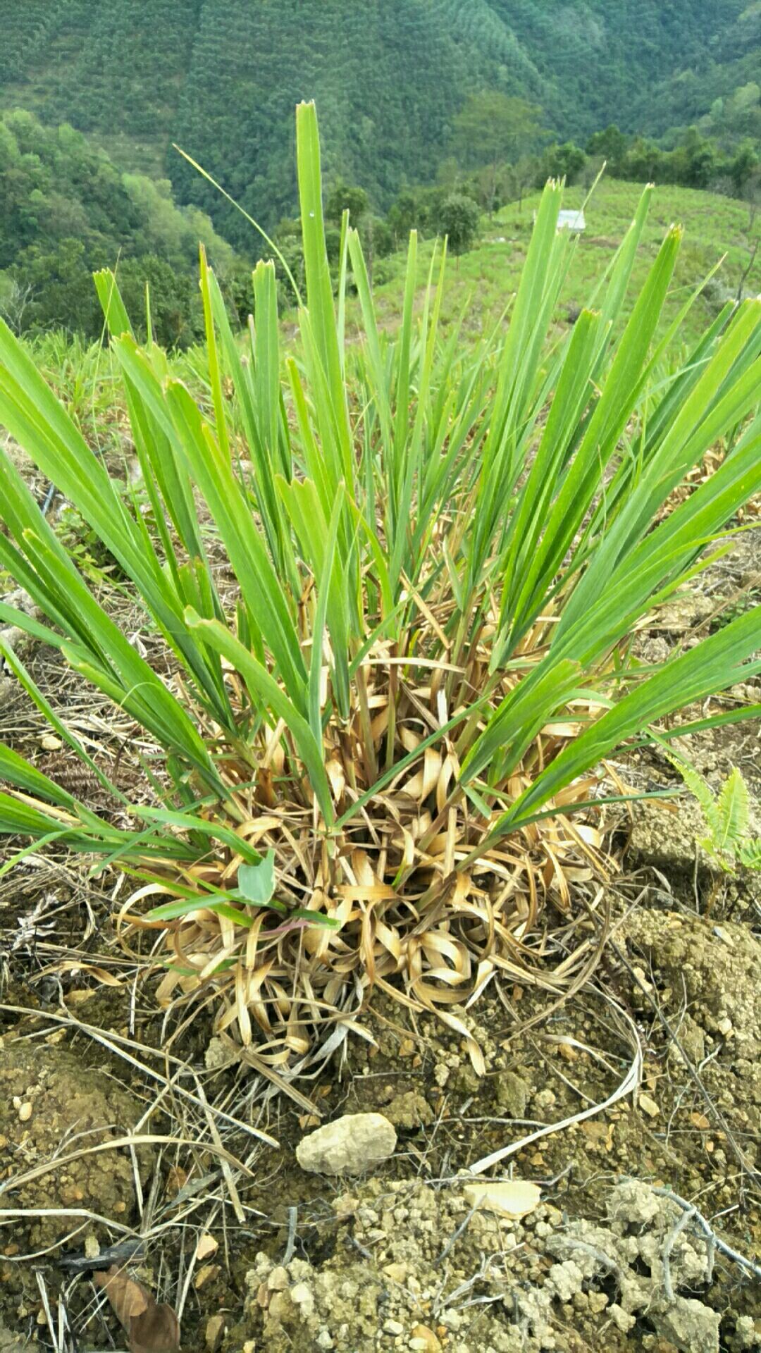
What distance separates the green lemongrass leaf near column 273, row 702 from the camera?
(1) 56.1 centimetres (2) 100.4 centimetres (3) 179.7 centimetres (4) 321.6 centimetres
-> (1) 56.1 centimetres
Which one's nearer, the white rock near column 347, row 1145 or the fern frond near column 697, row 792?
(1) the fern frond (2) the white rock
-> (2) the white rock
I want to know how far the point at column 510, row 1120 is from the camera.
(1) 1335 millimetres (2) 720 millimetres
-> (2) 720 millimetres
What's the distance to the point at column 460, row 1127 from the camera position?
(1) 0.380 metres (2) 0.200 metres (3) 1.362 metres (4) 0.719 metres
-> (4) 0.719 metres
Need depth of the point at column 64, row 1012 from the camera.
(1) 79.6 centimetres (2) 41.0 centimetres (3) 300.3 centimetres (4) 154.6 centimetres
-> (1) 79.6 centimetres
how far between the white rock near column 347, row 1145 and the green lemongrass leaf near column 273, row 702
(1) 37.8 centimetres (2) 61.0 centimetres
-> (1) 37.8 centimetres
